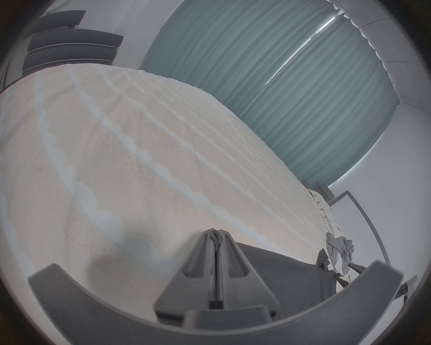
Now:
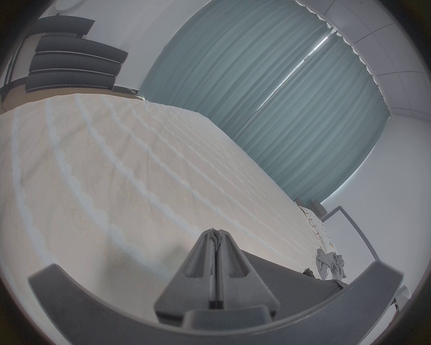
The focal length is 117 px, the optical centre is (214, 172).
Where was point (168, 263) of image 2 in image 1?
[159, 244]
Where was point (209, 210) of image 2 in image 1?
[218, 177]
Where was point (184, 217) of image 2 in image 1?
[186, 181]
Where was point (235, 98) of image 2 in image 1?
[239, 74]
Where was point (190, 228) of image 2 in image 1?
[193, 195]
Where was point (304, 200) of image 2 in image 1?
[311, 183]
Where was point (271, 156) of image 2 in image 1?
[279, 136]
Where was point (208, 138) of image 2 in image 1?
[213, 110]
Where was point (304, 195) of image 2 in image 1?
[311, 178]
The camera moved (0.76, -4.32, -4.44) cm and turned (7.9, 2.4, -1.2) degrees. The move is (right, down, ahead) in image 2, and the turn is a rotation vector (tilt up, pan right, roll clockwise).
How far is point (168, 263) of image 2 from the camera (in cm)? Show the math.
Match in image 1: (159, 244)
Lens distortion: too large to triangulate
Depth by eye ~ 11.1 cm
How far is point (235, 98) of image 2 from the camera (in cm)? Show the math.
Match in image 1: (239, 74)
Lens distortion: too large to triangulate
Depth by eye ~ 125.1 cm
